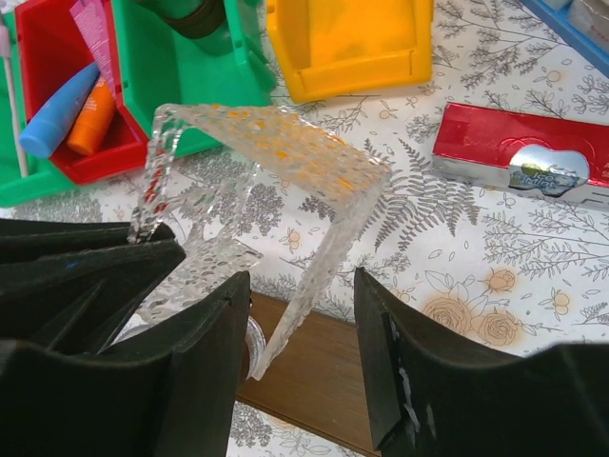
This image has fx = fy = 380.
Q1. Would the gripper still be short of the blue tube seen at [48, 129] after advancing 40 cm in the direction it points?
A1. no

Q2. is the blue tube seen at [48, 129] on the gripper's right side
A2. no

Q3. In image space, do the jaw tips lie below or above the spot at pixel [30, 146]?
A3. below

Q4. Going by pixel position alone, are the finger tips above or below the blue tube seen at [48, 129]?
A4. below

